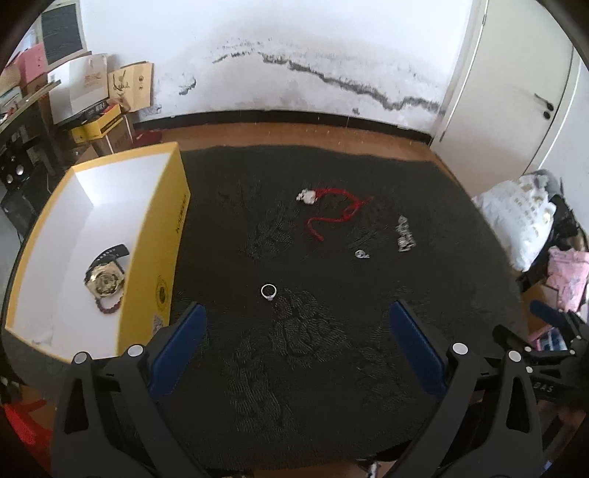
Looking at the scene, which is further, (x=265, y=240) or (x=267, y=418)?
(x=265, y=240)

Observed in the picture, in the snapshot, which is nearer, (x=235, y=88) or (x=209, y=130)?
(x=235, y=88)

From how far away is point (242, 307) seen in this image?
0.850ft

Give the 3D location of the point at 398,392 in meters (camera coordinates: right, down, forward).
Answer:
(0.124, 0.187, 0.206)

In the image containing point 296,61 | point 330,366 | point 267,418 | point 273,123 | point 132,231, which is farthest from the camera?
point 273,123

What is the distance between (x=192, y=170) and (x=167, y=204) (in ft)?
0.602

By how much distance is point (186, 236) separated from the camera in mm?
311

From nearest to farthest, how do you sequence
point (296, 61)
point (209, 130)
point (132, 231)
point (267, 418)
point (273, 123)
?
point (267, 418) → point (132, 231) → point (296, 61) → point (209, 130) → point (273, 123)

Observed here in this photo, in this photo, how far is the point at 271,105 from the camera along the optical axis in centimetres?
138.1

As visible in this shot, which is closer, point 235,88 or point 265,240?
point 265,240

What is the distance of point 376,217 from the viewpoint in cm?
37.6

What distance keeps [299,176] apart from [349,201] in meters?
0.106

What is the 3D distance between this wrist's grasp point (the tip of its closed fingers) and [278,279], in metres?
0.160

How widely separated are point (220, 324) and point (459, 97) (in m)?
2.009

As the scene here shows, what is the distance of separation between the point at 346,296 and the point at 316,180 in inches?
9.07

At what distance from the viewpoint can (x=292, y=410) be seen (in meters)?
0.191

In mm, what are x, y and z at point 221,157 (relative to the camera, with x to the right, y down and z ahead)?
(-156, -171, 438)

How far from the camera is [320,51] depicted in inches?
42.63

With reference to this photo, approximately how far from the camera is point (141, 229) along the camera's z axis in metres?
0.183

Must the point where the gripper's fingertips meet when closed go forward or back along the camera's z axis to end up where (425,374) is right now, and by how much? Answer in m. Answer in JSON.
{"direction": "back", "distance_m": 0.065}

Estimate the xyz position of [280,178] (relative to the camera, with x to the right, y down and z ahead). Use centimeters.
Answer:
(-2.7, -11.1, 41.0)

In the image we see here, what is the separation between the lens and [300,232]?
339 mm

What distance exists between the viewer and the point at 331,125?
153.9cm

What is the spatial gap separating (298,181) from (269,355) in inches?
11.77

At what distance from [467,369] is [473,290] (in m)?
0.366

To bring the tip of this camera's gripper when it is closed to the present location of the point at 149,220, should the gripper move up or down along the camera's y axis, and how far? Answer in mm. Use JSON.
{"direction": "up", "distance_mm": 53}

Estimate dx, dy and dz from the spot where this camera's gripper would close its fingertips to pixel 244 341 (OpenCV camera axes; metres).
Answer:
(-0.057, 0.083, 0.104)
